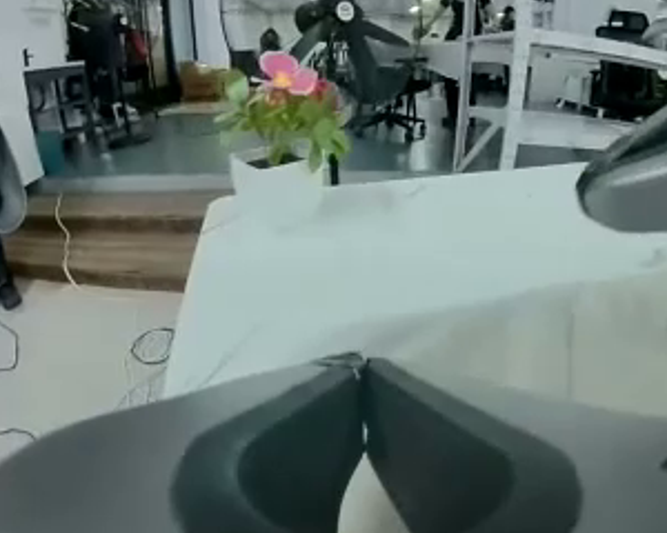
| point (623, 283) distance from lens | 8.6 inches. |
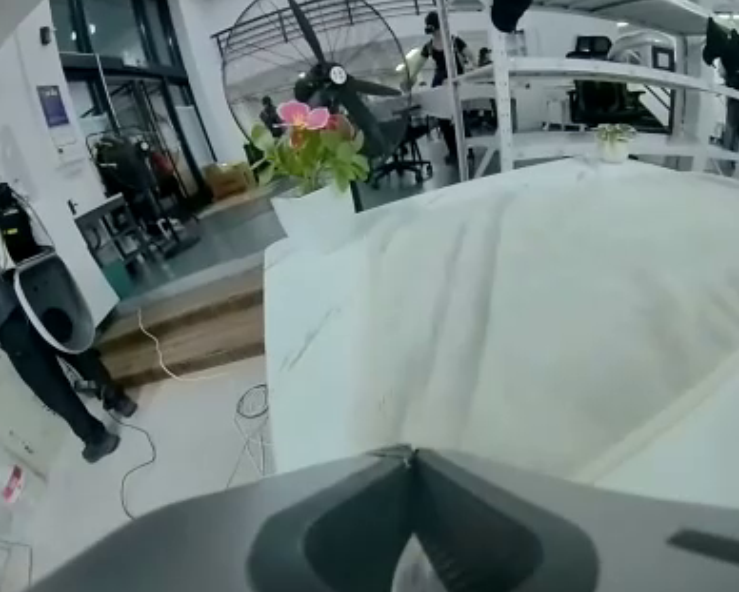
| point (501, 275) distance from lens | 8.0 inches. |
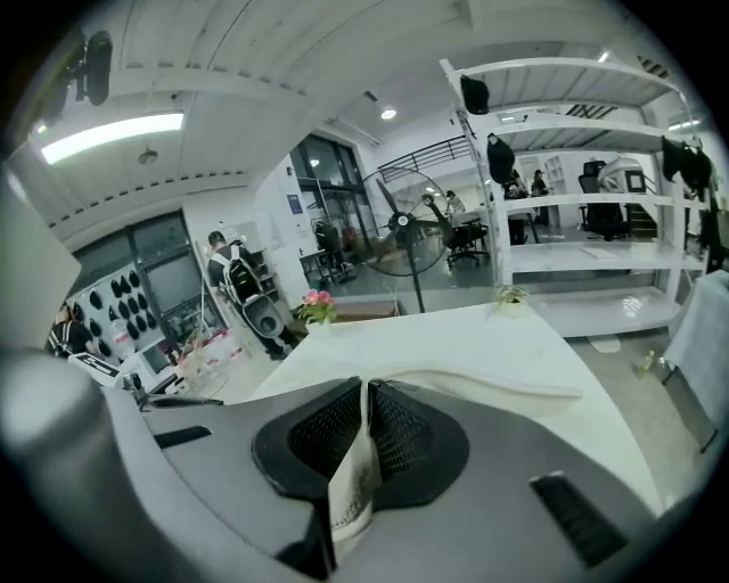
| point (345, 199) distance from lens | 202.7 inches. |
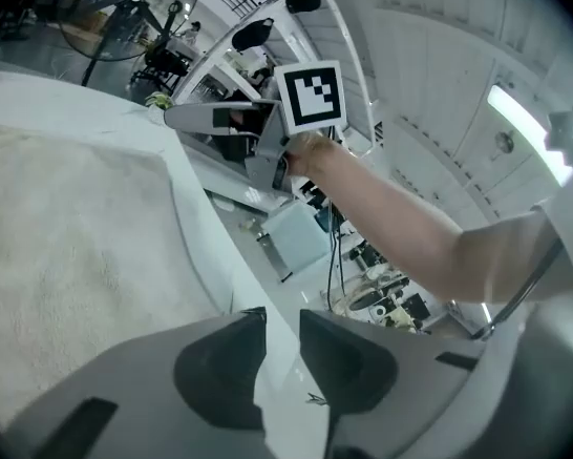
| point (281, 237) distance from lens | 62.6 inches. |
